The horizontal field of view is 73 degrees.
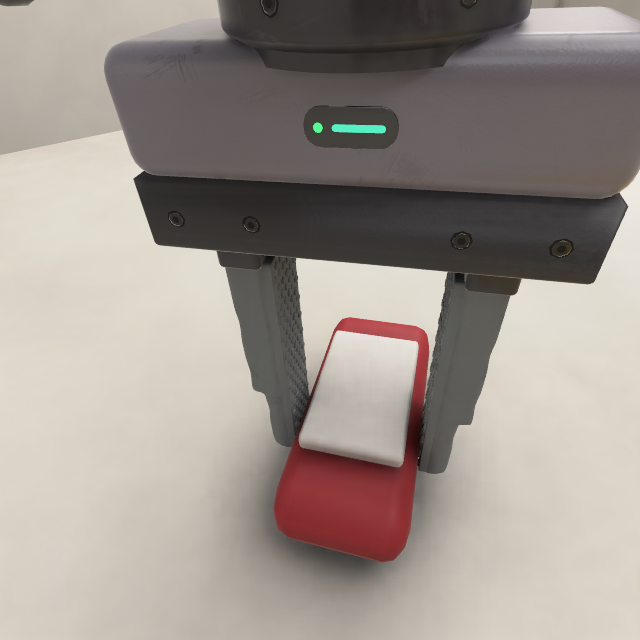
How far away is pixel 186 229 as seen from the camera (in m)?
0.113

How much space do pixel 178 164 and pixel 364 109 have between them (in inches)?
1.79

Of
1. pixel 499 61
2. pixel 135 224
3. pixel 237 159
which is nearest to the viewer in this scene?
pixel 499 61

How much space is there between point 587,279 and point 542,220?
0.061 ft

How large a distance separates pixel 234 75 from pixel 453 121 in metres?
0.044

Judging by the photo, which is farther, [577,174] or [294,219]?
[294,219]

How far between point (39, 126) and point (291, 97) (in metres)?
1.302

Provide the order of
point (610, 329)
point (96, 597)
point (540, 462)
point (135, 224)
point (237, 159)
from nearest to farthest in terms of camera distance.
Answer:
1. point (237, 159)
2. point (96, 597)
3. point (540, 462)
4. point (610, 329)
5. point (135, 224)

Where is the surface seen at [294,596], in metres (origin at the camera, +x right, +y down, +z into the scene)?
(-0.010, 0.106, 0.165)

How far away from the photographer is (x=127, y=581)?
0.565ft

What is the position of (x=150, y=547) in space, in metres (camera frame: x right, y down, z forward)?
(-0.071, 0.096, 0.182)

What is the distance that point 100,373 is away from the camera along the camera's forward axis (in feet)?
0.853

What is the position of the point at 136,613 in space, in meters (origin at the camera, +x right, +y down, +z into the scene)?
(-0.070, 0.111, 0.164)

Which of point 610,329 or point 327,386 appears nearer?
point 327,386

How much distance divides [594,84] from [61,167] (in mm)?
600

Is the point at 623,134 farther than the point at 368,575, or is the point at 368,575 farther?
the point at 368,575

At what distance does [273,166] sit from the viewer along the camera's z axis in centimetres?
9.5

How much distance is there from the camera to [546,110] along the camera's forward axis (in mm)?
76

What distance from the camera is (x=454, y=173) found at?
3.43 inches

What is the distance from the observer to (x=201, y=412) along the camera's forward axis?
0.234m

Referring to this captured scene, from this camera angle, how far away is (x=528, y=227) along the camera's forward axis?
9.1cm

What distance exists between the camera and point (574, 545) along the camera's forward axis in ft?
0.572

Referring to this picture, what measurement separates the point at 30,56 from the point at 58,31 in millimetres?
88
